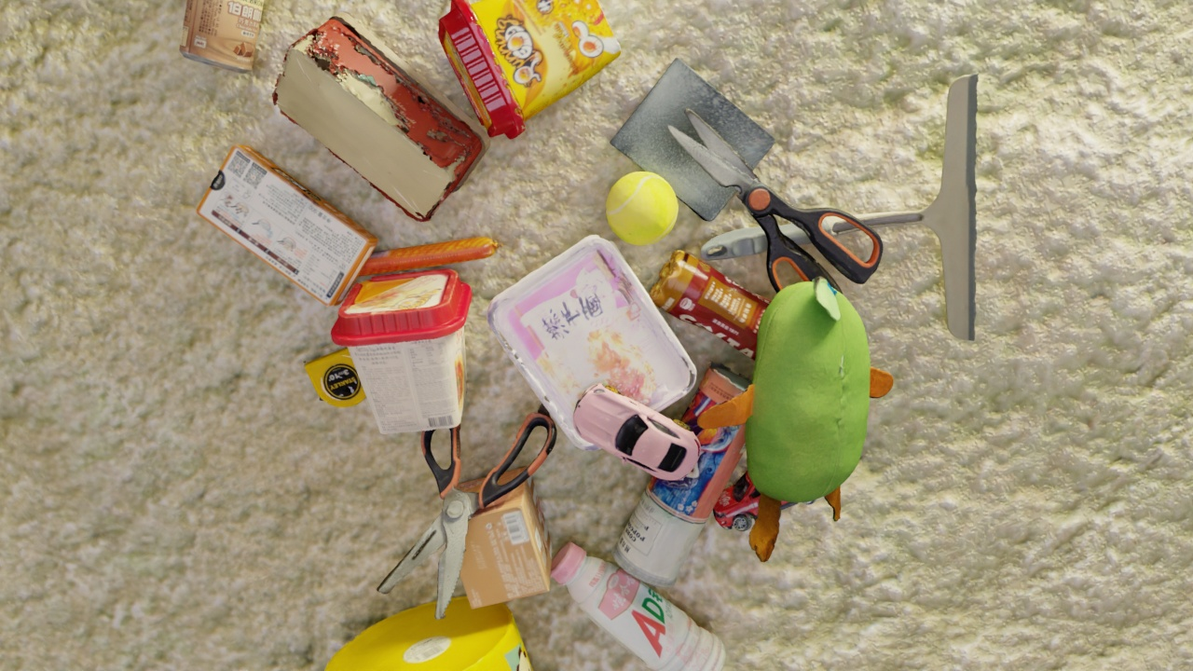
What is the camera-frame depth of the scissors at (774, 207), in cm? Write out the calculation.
Edges: (668, 131), (878, 268)
True size across the view ≈ 22.0 cm
Size in the image = √((878 − 668)² + (268 − 131)²) = 251 px
Focal length ≈ 860 px
Distance from the camera = focal length × true size ÷ size in the image = 860 × 22.0 ÷ 251 = 75.4 cm
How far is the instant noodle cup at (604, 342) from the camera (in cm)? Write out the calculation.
Edges: (558, 255), (661, 411)
True size across the view ≈ 17.6 cm
Size in the image = √((661 − 558)² + (411 − 255)²) = 187 px
Distance from the camera = focal length × true size ÷ size in the image = 860 × 17.6 ÷ 187 = 80.9 cm
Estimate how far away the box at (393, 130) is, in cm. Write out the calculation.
Edges: (290, 45), (461, 183)
True size across the view ≈ 18.6 cm
Size in the image = √((461 − 290)² + (183 − 45)²) = 220 px
Distance from the camera = focal length × true size ÷ size in the image = 860 × 18.6 ÷ 220 = 72.7 cm
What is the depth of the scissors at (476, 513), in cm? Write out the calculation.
Edges: (543, 408), (379, 592)
True size across the view ≈ 22.5 cm
Size in the image = √((543 − 379)² + (592 − 408)²) = 246 px
Distance from the camera = focal length × true size ÷ size in the image = 860 × 22.5 ÷ 246 = 78.7 cm
